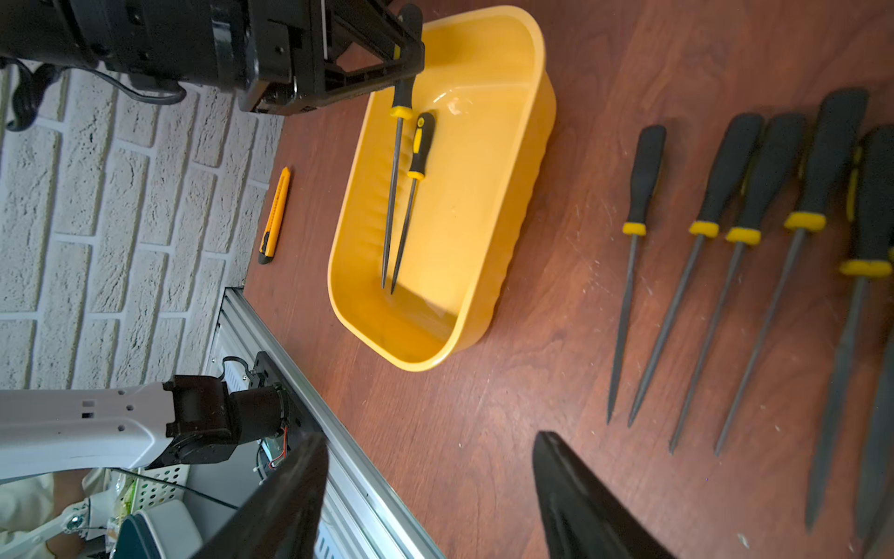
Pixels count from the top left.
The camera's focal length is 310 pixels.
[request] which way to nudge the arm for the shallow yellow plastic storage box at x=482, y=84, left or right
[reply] right
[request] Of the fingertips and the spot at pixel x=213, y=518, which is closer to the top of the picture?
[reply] the fingertips
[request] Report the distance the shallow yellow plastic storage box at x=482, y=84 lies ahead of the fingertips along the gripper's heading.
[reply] approximately 258 millimeters
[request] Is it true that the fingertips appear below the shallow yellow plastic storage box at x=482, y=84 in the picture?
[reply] yes
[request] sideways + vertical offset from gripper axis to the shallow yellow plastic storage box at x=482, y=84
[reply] right: 42 millimeters, then up: 105 millimeters
